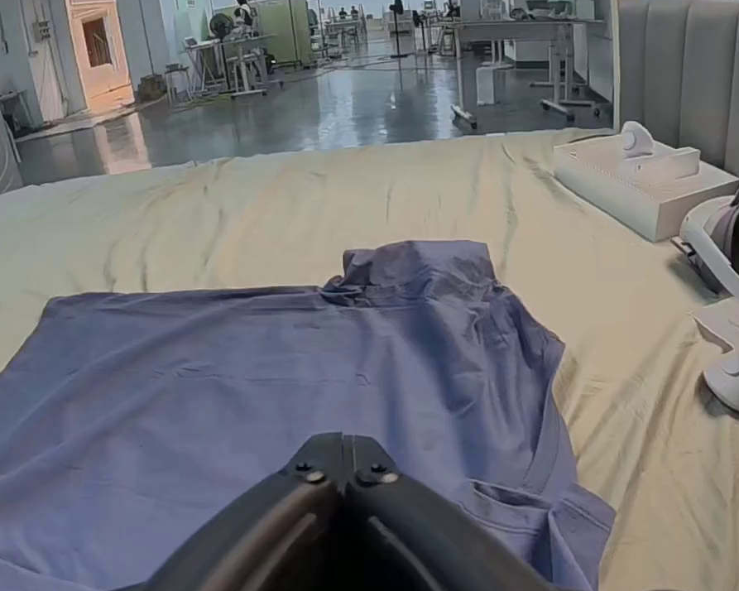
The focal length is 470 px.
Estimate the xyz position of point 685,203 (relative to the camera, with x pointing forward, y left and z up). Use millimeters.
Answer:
(587, -466, 122)

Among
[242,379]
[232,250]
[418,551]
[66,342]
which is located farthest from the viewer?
[232,250]

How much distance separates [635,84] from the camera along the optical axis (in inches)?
36.07

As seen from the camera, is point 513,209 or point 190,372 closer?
point 190,372

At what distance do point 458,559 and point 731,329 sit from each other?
522 mm

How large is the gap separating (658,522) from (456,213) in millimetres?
554

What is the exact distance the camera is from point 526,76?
4.790 meters

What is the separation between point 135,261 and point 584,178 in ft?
2.491

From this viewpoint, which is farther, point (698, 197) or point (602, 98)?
point (602, 98)

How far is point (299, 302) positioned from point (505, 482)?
0.332m

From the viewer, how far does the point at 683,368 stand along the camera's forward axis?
15.75 inches

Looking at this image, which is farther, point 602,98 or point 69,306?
point 602,98

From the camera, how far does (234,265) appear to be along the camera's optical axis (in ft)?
2.174

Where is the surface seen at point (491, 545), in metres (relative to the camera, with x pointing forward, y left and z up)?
(0.070, -0.020, -0.041)

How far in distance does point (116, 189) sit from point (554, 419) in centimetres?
113.4

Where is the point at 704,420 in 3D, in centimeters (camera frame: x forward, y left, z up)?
(34.7, -29.8, -11.8)

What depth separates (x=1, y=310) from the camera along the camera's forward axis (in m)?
0.595

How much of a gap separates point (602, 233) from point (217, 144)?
351.1 centimetres

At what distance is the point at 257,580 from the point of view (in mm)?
65

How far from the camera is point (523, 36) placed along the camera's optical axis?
2.879 meters

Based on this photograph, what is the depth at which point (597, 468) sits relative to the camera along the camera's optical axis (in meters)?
0.332

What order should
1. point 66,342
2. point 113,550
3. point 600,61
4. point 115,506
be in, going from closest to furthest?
point 113,550 → point 115,506 → point 66,342 → point 600,61

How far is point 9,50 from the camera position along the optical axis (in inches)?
207.79
